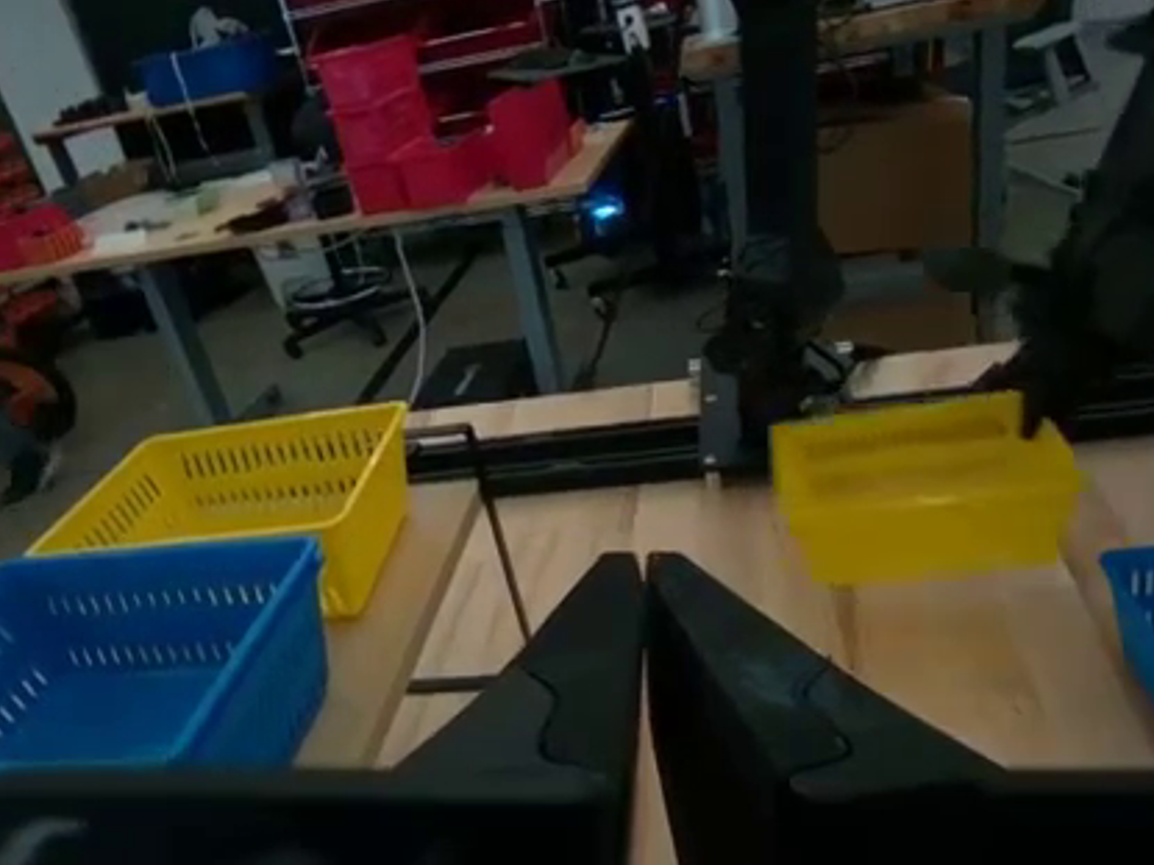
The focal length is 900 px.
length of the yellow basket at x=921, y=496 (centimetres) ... 16.8
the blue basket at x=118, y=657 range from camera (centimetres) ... 36.8
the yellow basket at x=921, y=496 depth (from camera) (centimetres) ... 56.9
